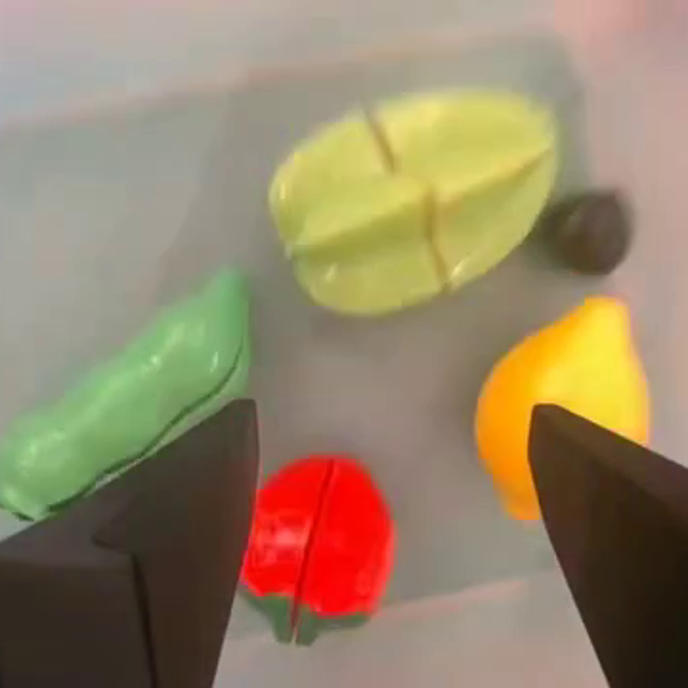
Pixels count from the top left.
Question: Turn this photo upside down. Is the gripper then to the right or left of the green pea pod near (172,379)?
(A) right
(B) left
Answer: (B) left

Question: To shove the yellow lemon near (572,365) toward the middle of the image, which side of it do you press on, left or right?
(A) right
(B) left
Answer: (A) right

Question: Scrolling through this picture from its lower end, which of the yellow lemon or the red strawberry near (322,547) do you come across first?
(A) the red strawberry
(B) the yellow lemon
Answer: (A) the red strawberry

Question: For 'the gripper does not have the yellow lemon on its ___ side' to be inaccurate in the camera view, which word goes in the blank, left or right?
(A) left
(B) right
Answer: (B) right

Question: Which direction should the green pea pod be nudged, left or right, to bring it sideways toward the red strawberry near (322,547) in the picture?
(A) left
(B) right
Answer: (B) right

